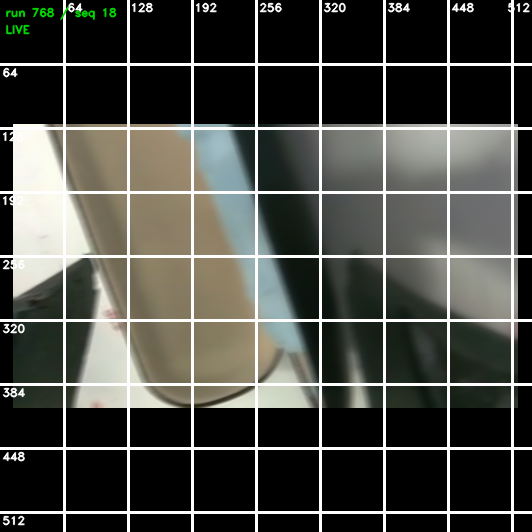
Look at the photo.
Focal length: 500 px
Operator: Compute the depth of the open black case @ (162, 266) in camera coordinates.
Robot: Around 20.1 cm
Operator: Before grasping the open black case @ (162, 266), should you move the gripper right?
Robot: No
